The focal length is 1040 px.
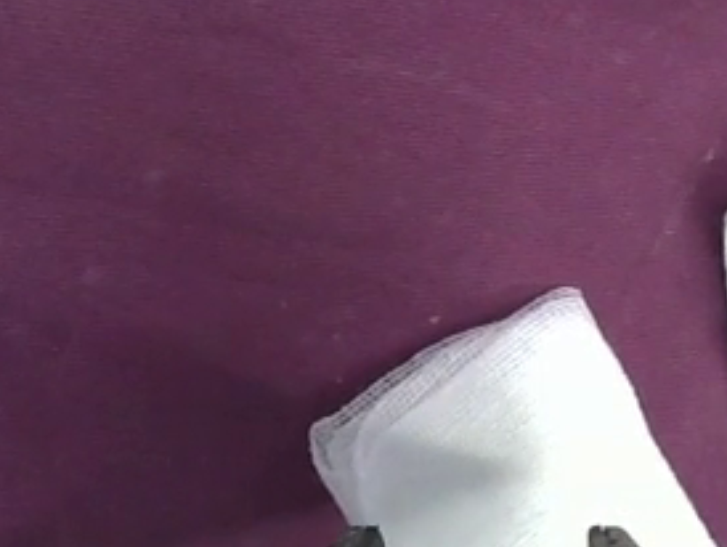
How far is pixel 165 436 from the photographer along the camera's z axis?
0.15m

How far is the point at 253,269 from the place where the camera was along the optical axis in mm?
147

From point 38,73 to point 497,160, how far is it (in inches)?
2.38

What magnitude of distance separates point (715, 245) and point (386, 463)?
0.07 meters

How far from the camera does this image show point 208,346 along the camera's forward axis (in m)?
0.15

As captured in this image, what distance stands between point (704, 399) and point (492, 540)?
46 millimetres

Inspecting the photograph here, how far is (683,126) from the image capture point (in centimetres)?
15.7

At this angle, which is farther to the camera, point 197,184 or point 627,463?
point 627,463

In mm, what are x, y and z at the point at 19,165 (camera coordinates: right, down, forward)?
(-41, -13, 136)

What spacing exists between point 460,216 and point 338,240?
0.02 meters

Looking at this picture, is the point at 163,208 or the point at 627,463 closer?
the point at 163,208

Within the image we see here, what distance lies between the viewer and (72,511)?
149 mm

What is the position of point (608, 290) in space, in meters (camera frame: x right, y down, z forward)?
(0.039, 0.003, 0.161)

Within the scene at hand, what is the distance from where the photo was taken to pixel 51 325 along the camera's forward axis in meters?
0.14

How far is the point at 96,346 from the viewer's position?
0.473ft

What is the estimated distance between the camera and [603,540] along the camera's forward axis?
0.13 m

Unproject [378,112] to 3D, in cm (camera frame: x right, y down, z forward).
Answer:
(0.2, -2.2, 14.5)

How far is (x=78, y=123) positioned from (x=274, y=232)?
0.091 feet

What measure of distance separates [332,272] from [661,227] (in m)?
0.05

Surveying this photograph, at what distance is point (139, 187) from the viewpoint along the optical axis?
0.460ft
